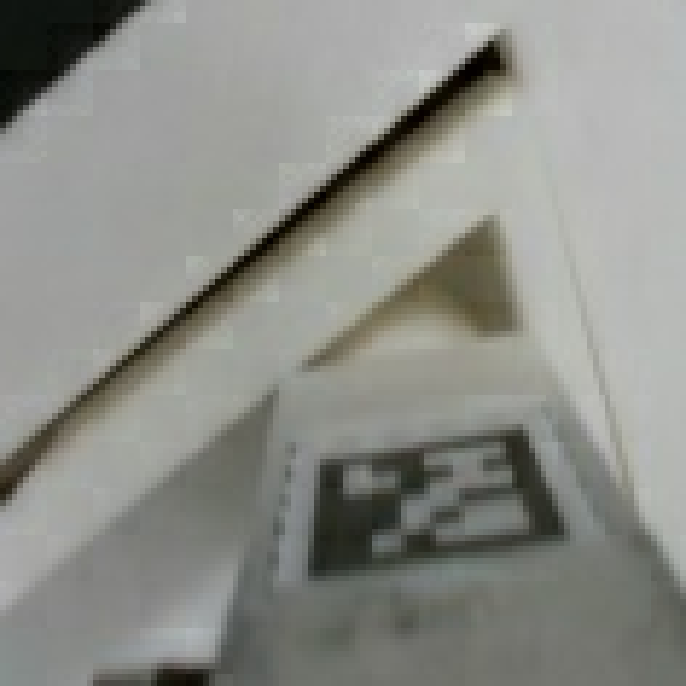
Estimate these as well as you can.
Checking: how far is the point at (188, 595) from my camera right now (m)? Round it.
About 0.14m
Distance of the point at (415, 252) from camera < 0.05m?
No
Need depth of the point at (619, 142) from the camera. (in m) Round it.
About 0.11m
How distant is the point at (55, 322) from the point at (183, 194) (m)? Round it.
About 0.02m
